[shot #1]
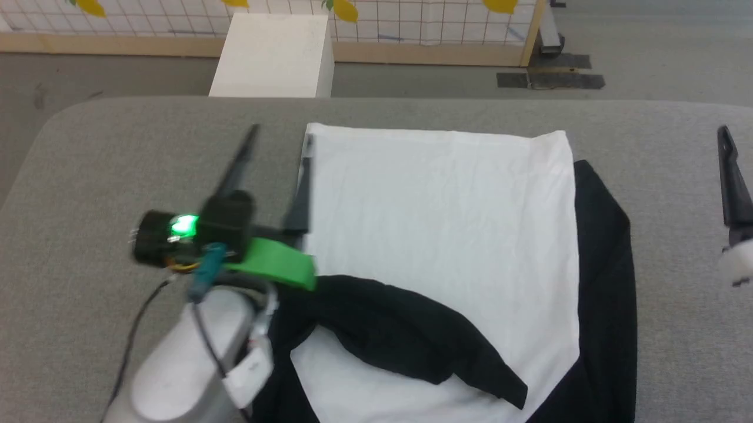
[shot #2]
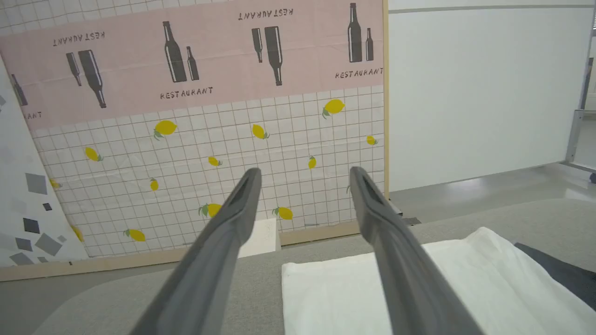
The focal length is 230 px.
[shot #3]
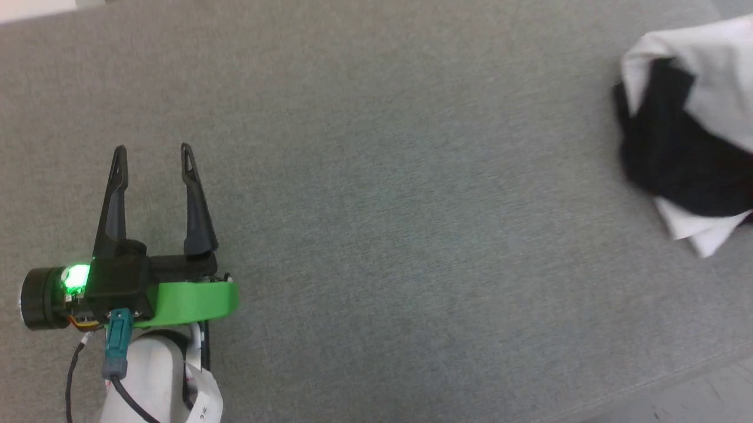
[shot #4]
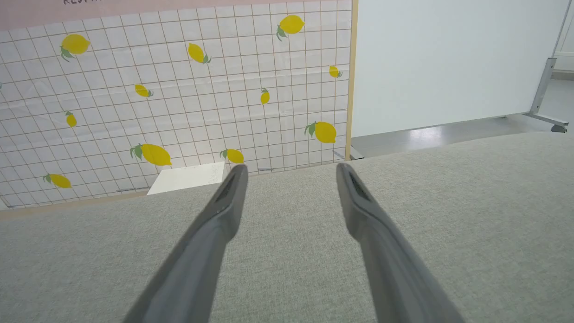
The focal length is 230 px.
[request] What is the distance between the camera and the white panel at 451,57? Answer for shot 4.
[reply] It's about 99.3 cm away.
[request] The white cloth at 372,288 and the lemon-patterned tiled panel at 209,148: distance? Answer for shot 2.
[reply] Close to 69.9 cm.
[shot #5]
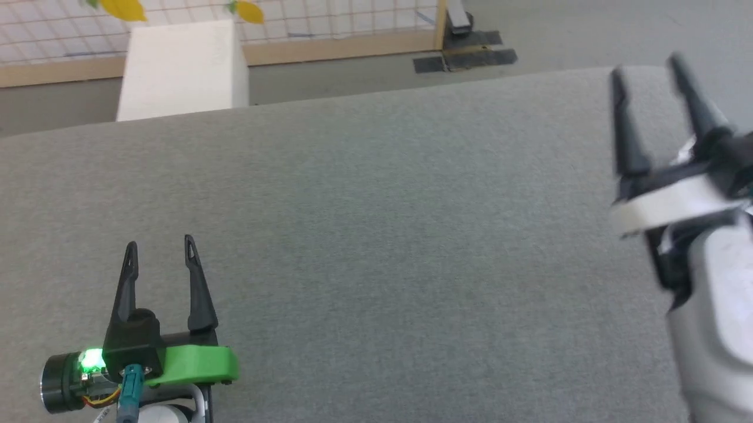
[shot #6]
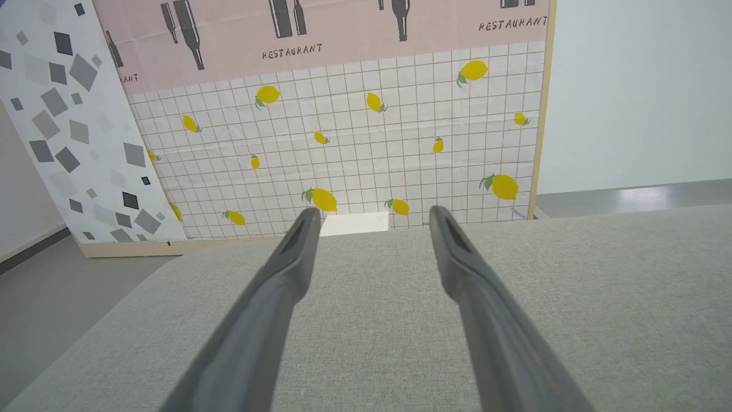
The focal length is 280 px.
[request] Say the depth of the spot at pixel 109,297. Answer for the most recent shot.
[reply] Estimated at 95.1 cm.
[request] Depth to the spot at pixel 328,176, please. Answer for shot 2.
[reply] Looks like 89.8 cm.
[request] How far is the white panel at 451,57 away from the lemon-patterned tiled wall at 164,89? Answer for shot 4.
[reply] It comes to 117.5 cm.
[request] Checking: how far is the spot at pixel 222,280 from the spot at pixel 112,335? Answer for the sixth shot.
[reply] Around 12.3 cm, point to point.
